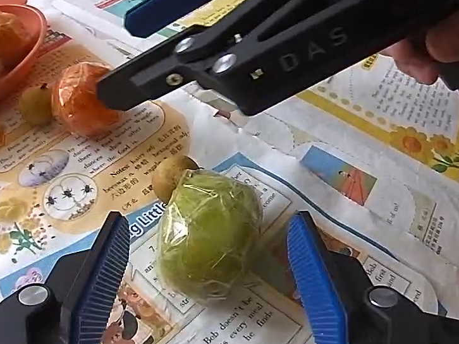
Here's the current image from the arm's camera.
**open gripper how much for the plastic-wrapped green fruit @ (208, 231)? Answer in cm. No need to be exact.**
3 centimeters.

